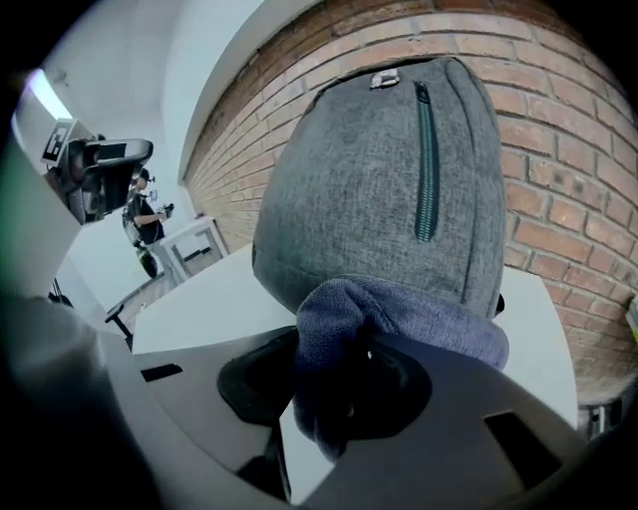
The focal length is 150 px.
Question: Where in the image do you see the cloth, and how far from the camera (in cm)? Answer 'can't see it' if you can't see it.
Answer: (404, 322), 8.2 cm

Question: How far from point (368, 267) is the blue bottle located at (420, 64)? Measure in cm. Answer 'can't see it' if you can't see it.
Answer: can't see it

